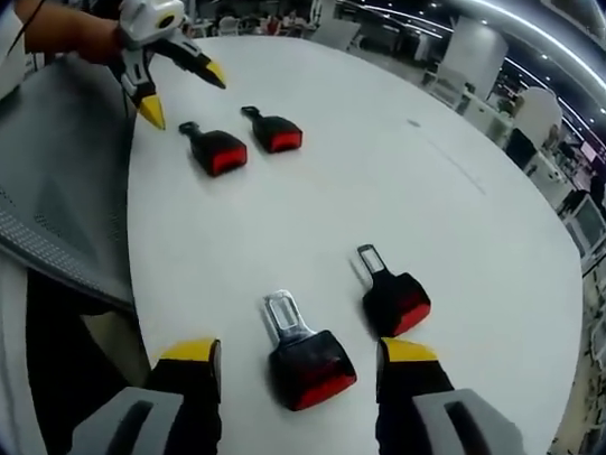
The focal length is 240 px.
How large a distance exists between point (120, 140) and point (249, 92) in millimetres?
279

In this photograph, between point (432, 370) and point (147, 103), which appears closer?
point (432, 370)

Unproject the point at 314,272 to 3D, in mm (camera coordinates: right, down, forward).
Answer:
(10, 41, 212)

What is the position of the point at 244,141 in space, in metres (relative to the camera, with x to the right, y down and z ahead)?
(-0.083, -0.126, 0.322)

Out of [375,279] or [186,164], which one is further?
[186,164]

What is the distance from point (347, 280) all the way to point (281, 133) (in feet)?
0.661

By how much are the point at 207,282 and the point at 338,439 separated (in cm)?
16.6

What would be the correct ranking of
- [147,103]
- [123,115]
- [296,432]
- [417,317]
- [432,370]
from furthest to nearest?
[123,115] → [147,103] → [417,317] → [296,432] → [432,370]

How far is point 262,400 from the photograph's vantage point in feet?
0.437

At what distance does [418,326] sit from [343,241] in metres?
0.117

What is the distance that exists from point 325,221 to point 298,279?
0.260 ft

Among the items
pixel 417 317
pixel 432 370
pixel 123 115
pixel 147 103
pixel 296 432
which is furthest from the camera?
pixel 123 115

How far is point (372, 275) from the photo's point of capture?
0.203 m

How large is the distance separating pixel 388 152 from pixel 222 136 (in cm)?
28.5

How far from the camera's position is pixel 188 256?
0.637ft

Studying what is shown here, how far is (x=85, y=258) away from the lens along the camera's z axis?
13.8 cm

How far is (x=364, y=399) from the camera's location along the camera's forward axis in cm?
14.5

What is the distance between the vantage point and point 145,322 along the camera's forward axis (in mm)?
147

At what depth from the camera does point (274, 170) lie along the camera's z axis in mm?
296

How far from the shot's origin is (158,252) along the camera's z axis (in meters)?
0.188

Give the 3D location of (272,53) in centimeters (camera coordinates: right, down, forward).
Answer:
(-10.6, -68.8, 74.4)

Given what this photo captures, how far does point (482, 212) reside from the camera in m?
0.373
